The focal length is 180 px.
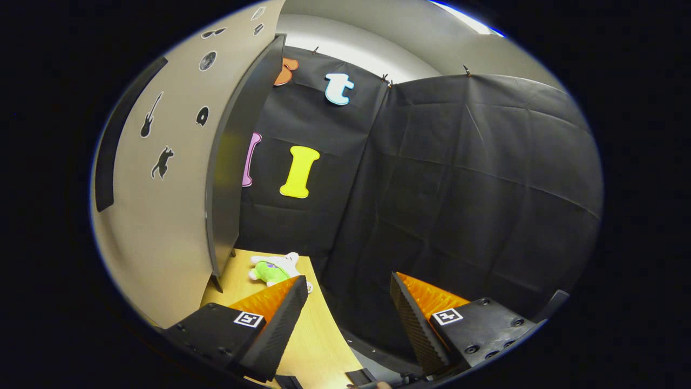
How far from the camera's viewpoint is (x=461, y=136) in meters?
0.568

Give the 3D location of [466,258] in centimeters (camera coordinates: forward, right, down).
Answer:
(50.0, 45.1, 25.5)

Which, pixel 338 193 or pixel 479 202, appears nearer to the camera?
pixel 479 202

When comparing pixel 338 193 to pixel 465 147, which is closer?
pixel 465 147

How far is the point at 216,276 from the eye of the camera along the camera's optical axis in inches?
14.74

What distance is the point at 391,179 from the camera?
0.839m

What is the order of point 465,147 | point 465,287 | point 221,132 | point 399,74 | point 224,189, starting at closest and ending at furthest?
1. point 221,132
2. point 224,189
3. point 465,287
4. point 465,147
5. point 399,74

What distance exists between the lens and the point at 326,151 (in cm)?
91.3

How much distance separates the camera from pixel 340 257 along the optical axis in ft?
3.460

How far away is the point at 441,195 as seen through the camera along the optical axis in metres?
0.628

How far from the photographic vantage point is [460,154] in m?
0.574

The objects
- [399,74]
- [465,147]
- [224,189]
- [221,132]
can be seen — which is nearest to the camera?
[221,132]

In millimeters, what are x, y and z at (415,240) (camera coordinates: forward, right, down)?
(690, 302, 205)

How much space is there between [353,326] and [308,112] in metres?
1.518

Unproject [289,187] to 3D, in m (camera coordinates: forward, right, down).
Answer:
(0.892, -0.305, -0.069)

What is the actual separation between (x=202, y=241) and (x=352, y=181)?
0.863 m

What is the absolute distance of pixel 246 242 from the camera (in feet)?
2.856

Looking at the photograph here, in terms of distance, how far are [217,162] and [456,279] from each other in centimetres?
87.3

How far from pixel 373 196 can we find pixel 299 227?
47.4 centimetres

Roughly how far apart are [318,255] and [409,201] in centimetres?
73.9

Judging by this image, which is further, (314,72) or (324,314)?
(314,72)

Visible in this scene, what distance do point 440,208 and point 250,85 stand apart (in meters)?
0.800

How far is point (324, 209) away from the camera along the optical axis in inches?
40.34
